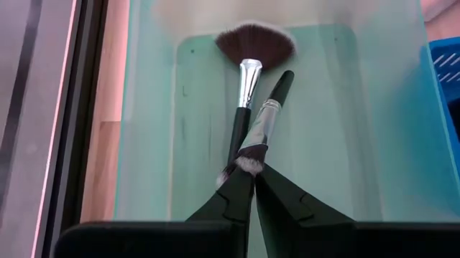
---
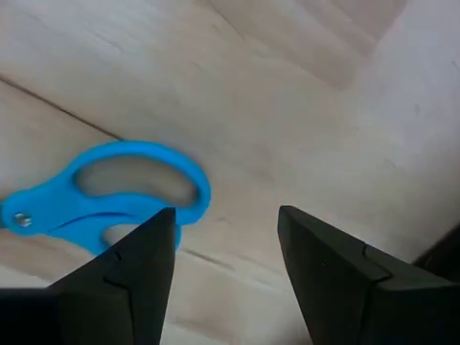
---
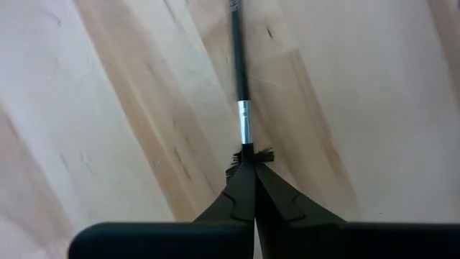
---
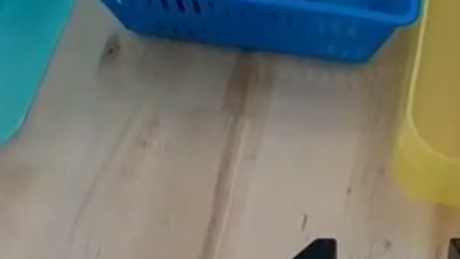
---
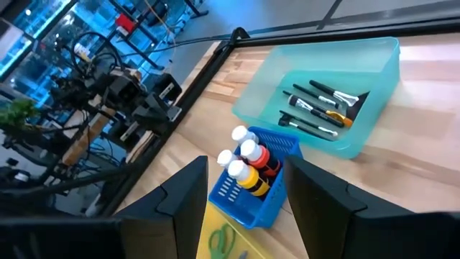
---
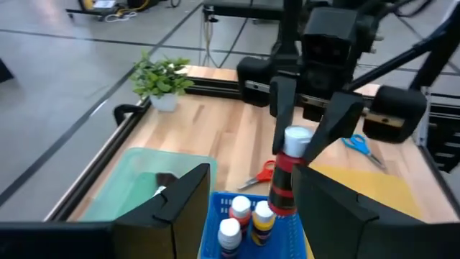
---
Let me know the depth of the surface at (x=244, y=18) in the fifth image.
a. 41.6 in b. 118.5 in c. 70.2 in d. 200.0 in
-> b.
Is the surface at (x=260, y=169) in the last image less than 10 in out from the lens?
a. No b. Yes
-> a.
